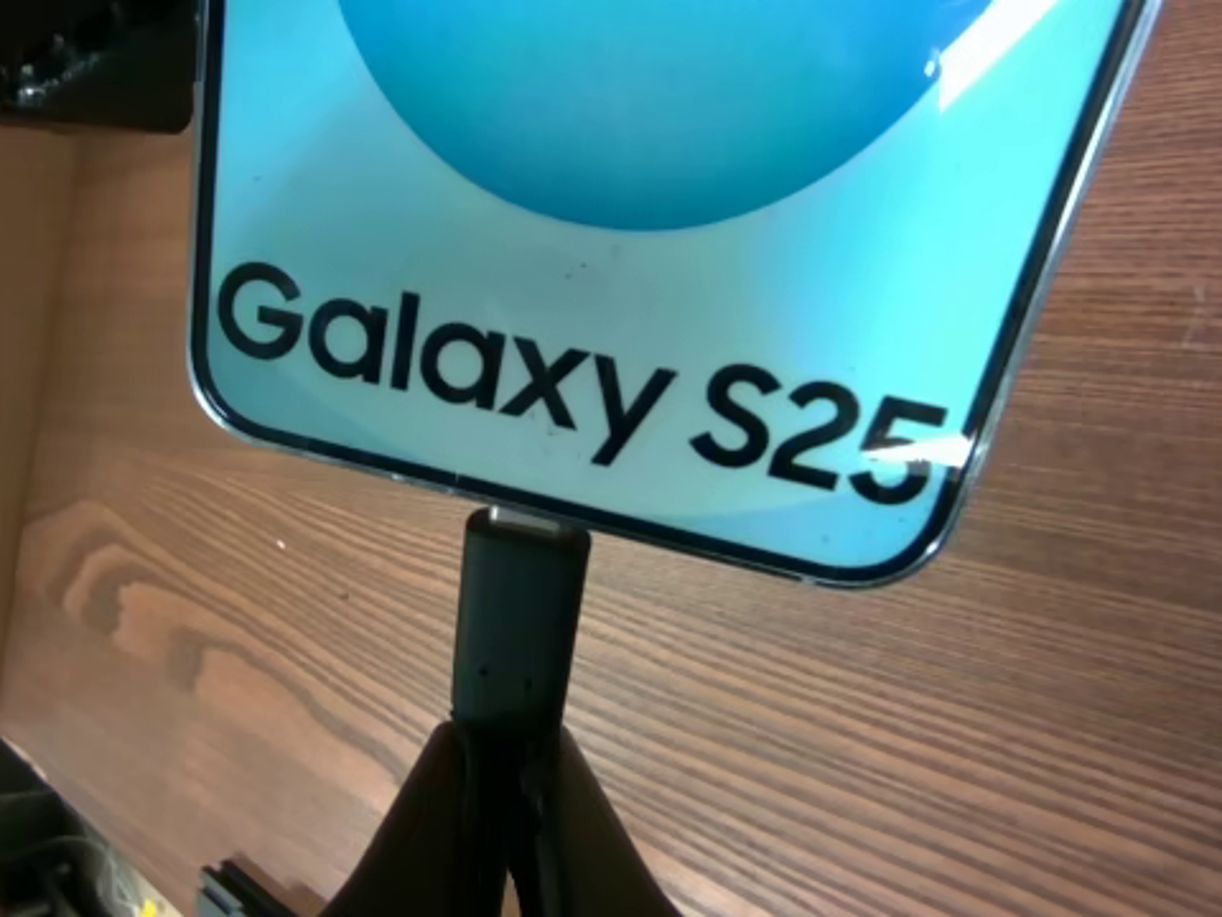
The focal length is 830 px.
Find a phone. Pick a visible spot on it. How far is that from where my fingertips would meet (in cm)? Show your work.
Where the fingertips would meet: pixel (501, 760), depth: about 9.5 cm
Phone: pixel (627, 243), depth: about 6.3 cm
Forward = object depth - fingertip depth = 6.3 - 9.5 = -3.2 cm
Right of the fingertips: about 1.0 cm
Down from the fingertips: about -5.1 cm
Total distance = sqrt(forward^2 + right^2 + down^2) = sqrt((-3.2)^2 + 1.0^2 + (-5.1)^2) = 6.1 cm
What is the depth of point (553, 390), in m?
0.07
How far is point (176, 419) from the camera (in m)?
0.60
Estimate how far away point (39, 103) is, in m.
0.10
